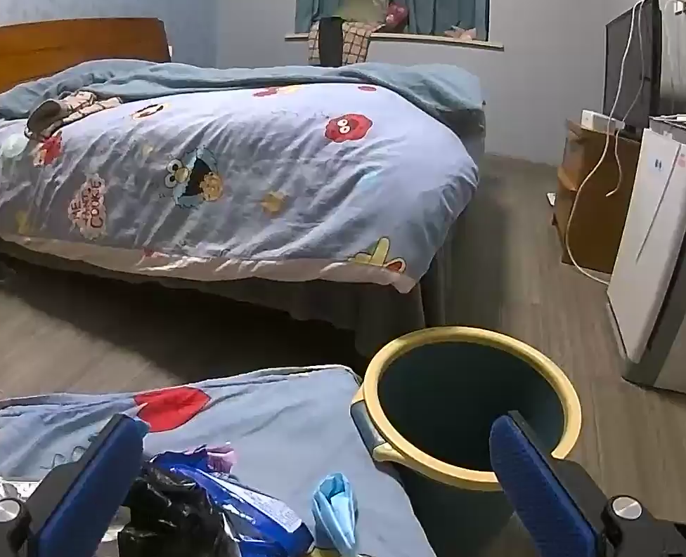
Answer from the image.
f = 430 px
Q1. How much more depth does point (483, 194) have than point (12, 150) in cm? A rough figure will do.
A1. 112 centimeters

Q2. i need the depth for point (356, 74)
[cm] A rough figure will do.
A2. 85 centimeters

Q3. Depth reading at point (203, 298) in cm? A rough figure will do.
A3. 111 centimeters

